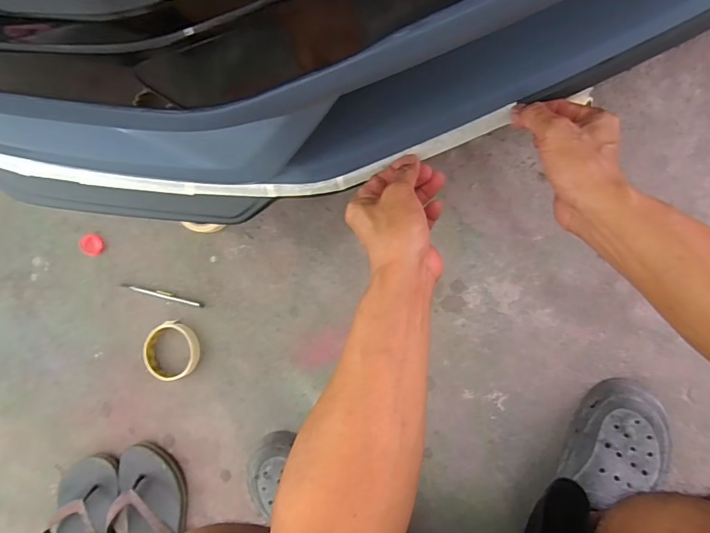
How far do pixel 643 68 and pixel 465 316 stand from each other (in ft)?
1.360

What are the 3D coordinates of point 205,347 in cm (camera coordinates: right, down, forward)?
(-22.6, 12.5, 69.2)

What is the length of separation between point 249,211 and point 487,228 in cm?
31.0

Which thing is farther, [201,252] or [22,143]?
[201,252]

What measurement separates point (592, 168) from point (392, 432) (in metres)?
0.248

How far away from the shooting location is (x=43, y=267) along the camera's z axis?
0.762 meters

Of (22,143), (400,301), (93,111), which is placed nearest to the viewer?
(93,111)

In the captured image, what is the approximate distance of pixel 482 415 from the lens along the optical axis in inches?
23.17

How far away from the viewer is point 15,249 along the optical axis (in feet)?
2.511

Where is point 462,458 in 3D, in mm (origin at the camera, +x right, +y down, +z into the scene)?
(151, 268, 593)

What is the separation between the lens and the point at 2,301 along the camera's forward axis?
778 millimetres

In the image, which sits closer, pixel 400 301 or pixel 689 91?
pixel 400 301

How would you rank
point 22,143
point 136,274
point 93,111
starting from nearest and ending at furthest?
point 93,111 < point 22,143 < point 136,274

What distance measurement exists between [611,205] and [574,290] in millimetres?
280

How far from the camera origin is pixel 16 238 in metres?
0.765

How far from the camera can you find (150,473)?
70.7 centimetres

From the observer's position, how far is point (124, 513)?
28.03 inches

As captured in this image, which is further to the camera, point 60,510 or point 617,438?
point 60,510

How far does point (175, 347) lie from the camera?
27.37 inches

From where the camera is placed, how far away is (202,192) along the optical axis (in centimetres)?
47.9

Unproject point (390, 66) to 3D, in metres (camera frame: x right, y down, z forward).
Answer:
(0.021, -0.116, 0.251)

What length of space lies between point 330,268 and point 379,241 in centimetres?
30.7

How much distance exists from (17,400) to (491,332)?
0.771 metres
